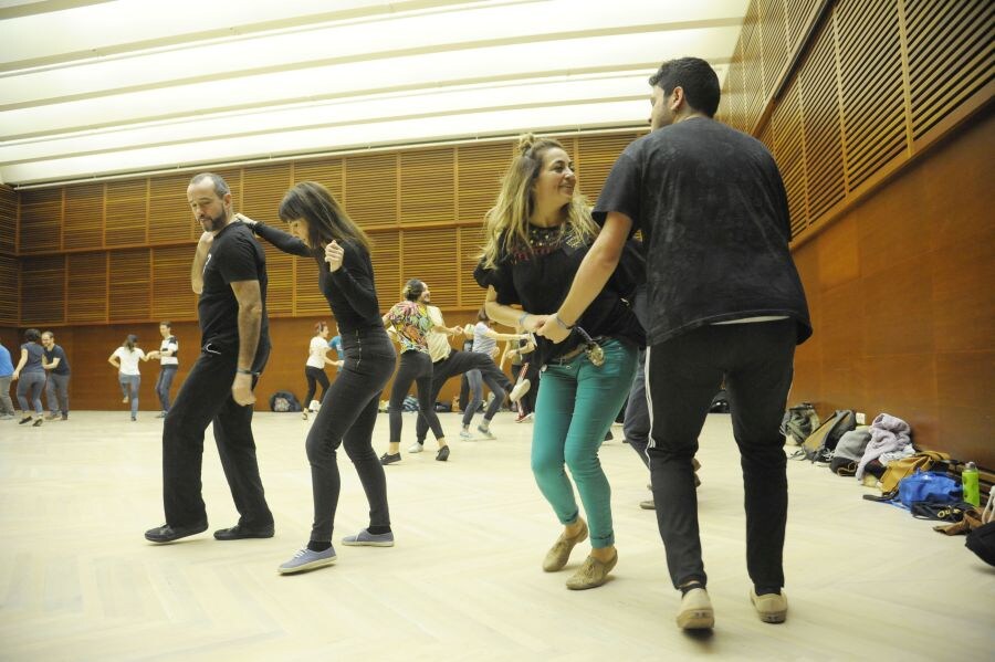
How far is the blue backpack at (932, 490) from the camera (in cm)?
339.3
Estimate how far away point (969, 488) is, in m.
3.223
